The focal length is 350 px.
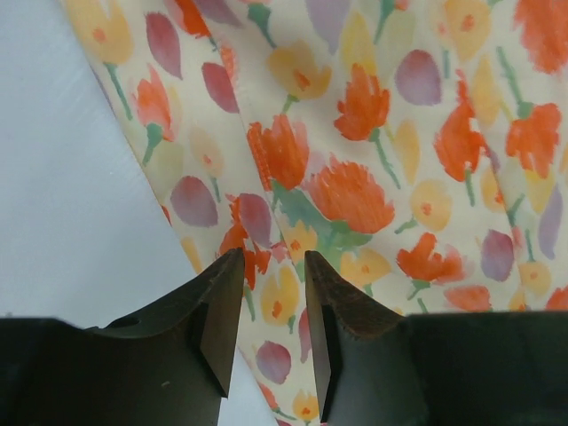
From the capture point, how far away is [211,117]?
0.513ft

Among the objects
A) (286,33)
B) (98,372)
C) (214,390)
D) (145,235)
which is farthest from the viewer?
(145,235)

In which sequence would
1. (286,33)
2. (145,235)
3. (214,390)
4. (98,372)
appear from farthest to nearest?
(145,235)
(286,33)
(214,390)
(98,372)

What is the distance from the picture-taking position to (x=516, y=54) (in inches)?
6.11

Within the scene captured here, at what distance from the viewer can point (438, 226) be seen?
0.18m

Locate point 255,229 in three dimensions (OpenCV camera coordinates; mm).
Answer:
(-16, 6, 175)

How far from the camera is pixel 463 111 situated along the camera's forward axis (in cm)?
16.3

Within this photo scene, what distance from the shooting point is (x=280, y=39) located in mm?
146

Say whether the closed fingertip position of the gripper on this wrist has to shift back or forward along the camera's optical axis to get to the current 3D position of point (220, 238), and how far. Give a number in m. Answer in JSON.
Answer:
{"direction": "forward", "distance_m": 0.025}

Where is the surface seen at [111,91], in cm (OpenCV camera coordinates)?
(-7.6, -5.5, 14.9)

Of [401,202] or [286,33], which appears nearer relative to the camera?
[286,33]

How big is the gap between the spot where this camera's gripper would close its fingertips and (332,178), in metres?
0.05

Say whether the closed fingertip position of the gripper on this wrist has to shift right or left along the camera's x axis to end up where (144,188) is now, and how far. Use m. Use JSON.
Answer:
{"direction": "left", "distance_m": 0.062}

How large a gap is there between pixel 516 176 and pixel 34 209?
9.34 inches

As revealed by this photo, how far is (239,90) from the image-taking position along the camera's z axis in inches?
6.09

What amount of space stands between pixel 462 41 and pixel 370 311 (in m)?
0.14

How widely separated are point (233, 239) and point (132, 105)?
0.252ft

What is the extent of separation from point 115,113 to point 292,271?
0.11 m

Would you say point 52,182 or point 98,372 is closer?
point 98,372

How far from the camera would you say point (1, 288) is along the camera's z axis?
0.595ft

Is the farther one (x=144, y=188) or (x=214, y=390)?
(x=144, y=188)

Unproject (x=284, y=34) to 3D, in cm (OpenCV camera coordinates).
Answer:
(-0.1, -7.7, 14.5)

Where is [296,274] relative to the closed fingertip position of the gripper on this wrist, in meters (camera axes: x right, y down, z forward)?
(0.011, 0.013, 0.031)

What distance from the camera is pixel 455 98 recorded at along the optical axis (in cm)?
16.1

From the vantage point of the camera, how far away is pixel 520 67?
0.16 meters

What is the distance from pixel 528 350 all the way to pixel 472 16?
165 mm

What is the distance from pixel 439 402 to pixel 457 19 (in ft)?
0.56
